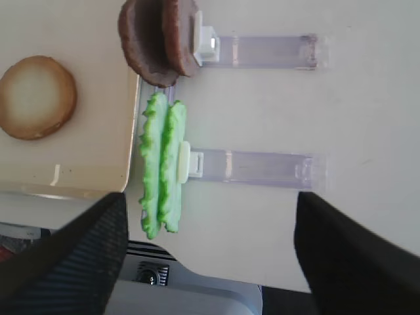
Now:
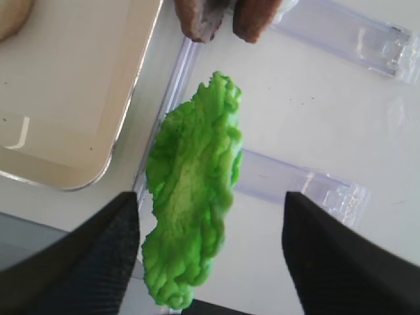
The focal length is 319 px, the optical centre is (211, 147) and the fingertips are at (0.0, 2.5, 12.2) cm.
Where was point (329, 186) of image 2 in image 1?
[295, 161]
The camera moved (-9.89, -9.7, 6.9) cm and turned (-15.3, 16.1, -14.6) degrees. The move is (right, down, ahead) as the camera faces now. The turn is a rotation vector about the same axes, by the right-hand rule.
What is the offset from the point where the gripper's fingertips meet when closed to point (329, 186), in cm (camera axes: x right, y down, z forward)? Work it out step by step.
In image 1: (295, 161)
Lens distortion: small
Corrected for the turn = (295, 161) rotated by (15.3, -16.1, 14.6) degrees = (209, 85)
Disparity in x = 209 − 329 = -120 px
Pixels from centre = 209 − 211 = -2 px
Depth = (focal length × move right − pixels from centre × move ahead) / disparity = (319 × (-9.89) − (-2) × 6.9) / (-120) = (-3154.91 − (-13.8)) / (-120) = -3141.11 / (-120) = 26.2 cm
Right of the camera ≈ 9.5 cm
Down from the camera ≈ 3.1 cm
Offset = (right, down, depth) − fingertips = (9.5, 3.1, 26.2) − (0.0, 2.5, 12.2) = (9.5, 0.6, 14.0) cm
Between the fingers? no
